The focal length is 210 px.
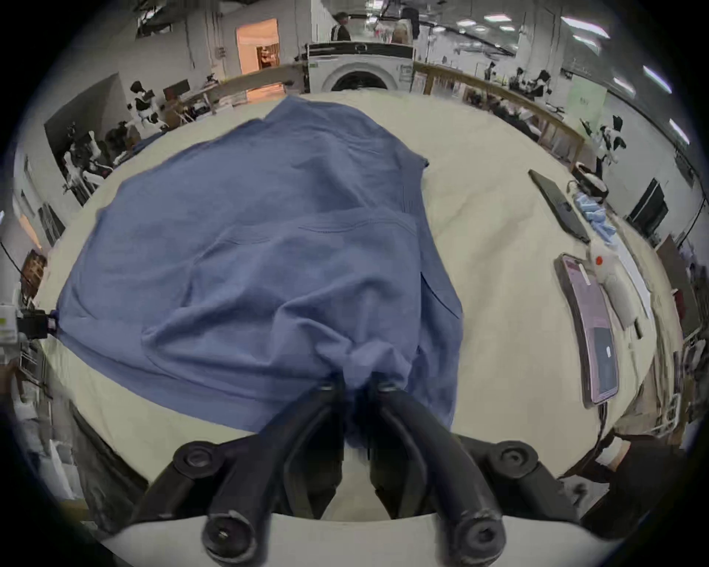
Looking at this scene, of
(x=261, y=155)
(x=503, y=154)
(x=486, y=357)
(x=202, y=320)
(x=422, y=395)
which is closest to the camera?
(x=486, y=357)

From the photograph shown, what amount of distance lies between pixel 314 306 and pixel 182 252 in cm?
20.7

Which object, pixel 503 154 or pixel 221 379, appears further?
pixel 503 154

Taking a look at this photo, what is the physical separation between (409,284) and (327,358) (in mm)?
94

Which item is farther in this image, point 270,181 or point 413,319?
point 270,181

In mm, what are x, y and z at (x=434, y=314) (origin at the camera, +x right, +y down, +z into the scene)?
(66, 26, 164)

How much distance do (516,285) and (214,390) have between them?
0.939 ft

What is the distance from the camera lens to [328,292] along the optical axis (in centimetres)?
17.8

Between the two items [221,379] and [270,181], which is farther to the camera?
[270,181]

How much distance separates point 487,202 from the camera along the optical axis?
0.200 meters

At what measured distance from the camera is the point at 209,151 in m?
0.270

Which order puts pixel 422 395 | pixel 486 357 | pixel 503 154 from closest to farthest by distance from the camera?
1. pixel 486 357
2. pixel 422 395
3. pixel 503 154

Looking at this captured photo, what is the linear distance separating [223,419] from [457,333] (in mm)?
209

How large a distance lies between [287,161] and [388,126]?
21.1cm

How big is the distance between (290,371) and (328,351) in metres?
0.036

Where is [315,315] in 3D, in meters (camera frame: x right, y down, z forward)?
(-0.033, 0.027, 0.176)

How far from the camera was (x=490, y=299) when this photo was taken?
0.456 ft

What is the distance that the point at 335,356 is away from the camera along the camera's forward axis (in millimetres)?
156

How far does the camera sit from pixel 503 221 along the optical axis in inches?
7.31

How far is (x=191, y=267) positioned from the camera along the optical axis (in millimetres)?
201

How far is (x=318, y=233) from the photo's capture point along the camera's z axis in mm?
216

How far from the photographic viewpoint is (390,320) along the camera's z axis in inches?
6.79

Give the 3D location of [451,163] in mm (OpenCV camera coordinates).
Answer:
(137, -169, 243)
